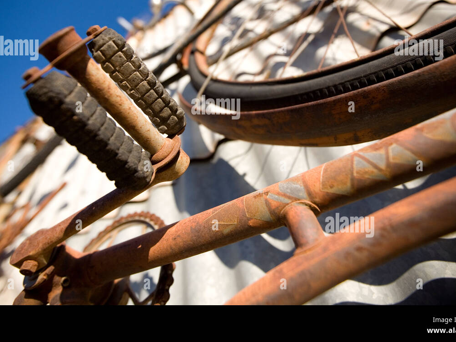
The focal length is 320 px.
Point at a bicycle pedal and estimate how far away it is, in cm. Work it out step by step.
Pixel: (89, 129)
Endpoints: (36, 81), (148, 182)
Size in the image = sqrt((148 - 36)^2 + (182 - 81)^2) = 151 px
Physical size: about 9.9 cm
Depth = focal length * physical size / size in the image = 320 * 9.9 / 151 = 21.0 cm
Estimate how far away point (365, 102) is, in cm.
30.7
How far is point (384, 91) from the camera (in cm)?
29.7
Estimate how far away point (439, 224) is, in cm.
18.1
